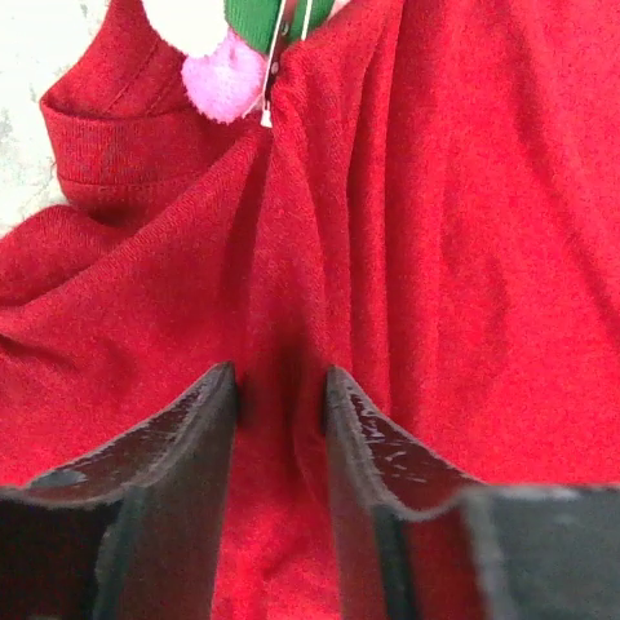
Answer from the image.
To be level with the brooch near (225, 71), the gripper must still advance 27 millimeters.
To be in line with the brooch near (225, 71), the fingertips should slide 10 millimeters left.
